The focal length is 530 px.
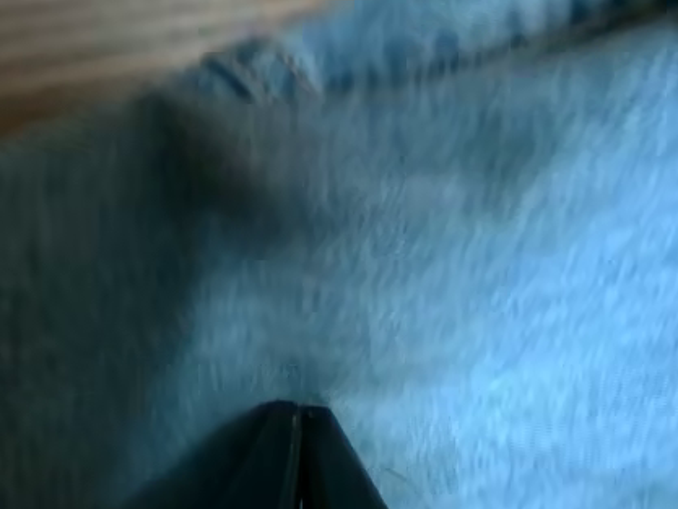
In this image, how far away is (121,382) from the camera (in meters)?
0.099

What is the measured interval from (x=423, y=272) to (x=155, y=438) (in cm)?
6.4

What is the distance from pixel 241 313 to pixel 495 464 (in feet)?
0.237

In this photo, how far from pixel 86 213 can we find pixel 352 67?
0.192 feet

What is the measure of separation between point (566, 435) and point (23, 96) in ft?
0.458

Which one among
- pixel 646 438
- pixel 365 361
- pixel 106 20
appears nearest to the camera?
pixel 106 20

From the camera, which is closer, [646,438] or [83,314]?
[83,314]

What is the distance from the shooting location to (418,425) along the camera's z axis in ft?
0.394

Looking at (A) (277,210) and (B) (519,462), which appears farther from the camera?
(B) (519,462)

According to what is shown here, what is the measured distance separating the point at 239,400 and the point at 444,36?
88 millimetres

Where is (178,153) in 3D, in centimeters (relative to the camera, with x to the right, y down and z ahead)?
(-3.0, -1.9, 9.5)

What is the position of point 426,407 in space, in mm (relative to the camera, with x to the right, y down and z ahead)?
(19, 34, 120)

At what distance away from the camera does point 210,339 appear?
0.339 ft

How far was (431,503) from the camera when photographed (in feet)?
0.412

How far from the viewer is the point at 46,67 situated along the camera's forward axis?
86mm

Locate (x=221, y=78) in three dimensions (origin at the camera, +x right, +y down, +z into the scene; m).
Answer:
(-0.022, -0.033, 0.096)

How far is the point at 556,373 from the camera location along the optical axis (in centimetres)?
13.0

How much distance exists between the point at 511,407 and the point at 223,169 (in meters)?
0.086

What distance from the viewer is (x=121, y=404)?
0.327 feet

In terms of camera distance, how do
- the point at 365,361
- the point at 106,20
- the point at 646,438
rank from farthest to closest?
the point at 646,438 > the point at 365,361 > the point at 106,20

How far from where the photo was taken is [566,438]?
0.441ft

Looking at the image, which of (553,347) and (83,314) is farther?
(553,347)

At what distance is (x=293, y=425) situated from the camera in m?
0.083
